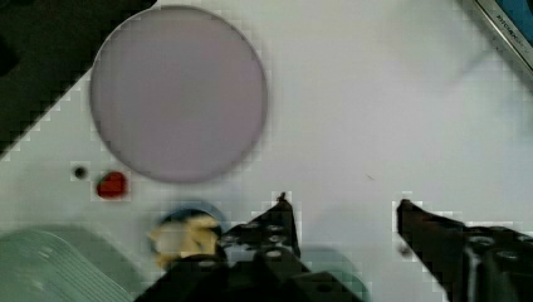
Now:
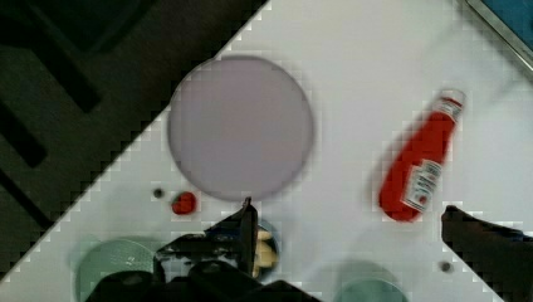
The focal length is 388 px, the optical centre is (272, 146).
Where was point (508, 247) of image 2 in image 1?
on the gripper
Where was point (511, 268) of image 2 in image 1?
on the gripper
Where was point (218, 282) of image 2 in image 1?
on the gripper
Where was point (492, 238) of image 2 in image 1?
on the gripper
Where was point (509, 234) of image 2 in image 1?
on the gripper
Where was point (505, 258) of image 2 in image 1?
on the gripper
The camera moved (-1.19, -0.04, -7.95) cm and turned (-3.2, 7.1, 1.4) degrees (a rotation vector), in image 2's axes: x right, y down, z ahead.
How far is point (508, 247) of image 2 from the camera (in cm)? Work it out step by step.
Match in image 1: it moves with the camera, so can't triangulate
Estimated depth ~ 12.6 cm
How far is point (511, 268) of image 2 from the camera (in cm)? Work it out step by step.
Match in image 1: it moves with the camera, so can't triangulate
Estimated depth ~ 12.4 cm
